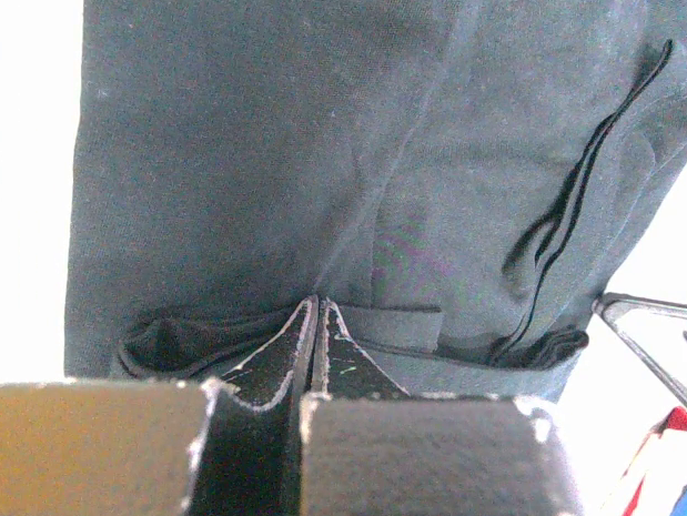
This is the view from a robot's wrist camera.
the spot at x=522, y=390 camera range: 22cm.
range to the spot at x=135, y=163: 11cm.
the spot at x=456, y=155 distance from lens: 15cm.
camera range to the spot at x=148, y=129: 10cm.
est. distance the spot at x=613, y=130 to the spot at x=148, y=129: 17cm.
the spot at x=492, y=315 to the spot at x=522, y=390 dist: 6cm.
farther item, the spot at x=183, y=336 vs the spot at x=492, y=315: The spot at x=492, y=315.
